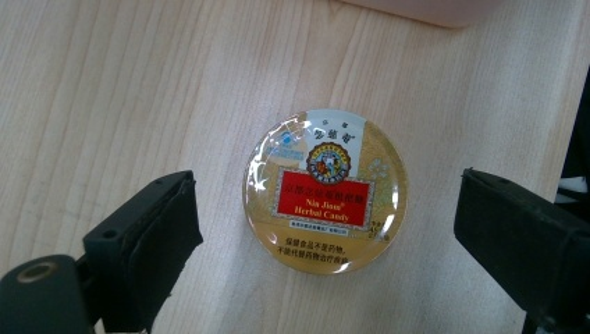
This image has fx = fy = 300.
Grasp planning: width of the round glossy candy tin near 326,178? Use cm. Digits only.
6.8
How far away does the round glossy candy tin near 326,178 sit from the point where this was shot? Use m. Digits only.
0.127
